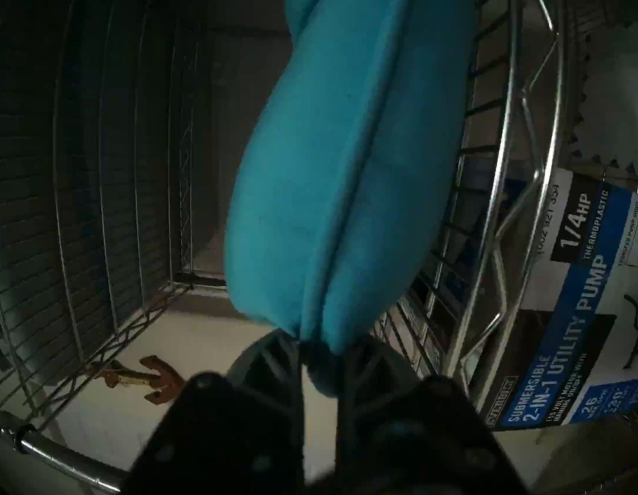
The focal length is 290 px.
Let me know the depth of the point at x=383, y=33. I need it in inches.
2.5
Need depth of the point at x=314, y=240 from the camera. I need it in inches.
3.1
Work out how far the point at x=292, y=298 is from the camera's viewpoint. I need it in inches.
3.4
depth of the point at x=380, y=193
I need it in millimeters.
76
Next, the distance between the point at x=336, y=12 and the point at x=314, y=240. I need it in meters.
0.061
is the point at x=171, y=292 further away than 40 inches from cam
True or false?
false
